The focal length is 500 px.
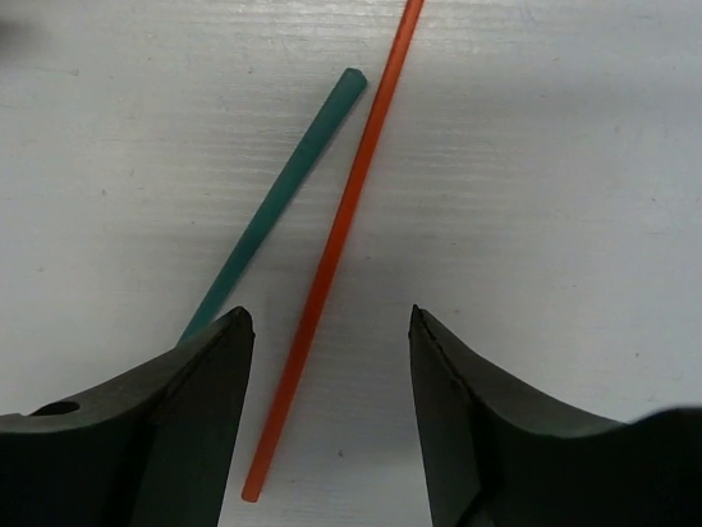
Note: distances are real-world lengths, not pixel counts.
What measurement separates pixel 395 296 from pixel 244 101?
0.247 feet

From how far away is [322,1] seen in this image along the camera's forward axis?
5.21 inches

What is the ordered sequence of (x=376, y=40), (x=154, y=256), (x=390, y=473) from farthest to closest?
(x=390, y=473) → (x=154, y=256) → (x=376, y=40)

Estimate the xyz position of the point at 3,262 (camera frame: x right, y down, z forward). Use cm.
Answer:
(-11.4, 0.0, 16.3)

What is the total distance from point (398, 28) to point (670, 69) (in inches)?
2.99

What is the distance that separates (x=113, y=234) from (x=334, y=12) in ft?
0.311

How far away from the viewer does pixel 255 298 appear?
0.165 meters

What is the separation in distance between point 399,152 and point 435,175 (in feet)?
0.042

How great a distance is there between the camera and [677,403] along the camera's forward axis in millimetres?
177

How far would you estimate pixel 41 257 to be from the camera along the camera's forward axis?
16.2 cm

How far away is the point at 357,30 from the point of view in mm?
135

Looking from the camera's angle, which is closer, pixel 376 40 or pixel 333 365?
pixel 376 40

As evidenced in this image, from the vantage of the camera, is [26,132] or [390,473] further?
[390,473]

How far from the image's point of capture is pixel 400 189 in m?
0.151

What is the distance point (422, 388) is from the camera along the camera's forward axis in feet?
0.395

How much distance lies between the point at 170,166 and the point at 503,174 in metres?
0.099

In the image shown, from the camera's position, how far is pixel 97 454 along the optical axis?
0.058 m

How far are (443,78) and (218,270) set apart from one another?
9.0 centimetres

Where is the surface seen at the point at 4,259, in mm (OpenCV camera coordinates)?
(-113, -1, 162)

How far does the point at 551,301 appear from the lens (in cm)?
16.3

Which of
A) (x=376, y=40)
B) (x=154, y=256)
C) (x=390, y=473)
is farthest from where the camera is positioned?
(x=390, y=473)

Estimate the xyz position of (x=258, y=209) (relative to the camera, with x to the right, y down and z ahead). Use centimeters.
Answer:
(-2.8, -1.7, 15.4)
